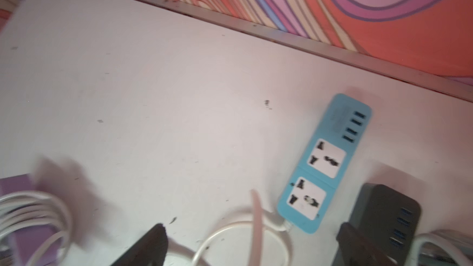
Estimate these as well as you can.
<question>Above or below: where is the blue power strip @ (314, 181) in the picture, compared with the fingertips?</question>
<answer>The blue power strip @ (314, 181) appears above the fingertips in the picture.</answer>
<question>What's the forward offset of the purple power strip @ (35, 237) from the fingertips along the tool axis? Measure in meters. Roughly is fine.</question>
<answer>Still 0.08 m.</answer>
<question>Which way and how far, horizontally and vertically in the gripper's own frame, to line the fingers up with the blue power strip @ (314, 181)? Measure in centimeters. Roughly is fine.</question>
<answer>Shift 7 cm right and 6 cm down.</answer>
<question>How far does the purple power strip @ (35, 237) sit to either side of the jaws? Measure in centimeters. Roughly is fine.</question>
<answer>About 27 cm left, I think.</answer>
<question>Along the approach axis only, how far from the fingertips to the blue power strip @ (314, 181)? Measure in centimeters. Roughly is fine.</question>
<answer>Something like 11 cm.</answer>
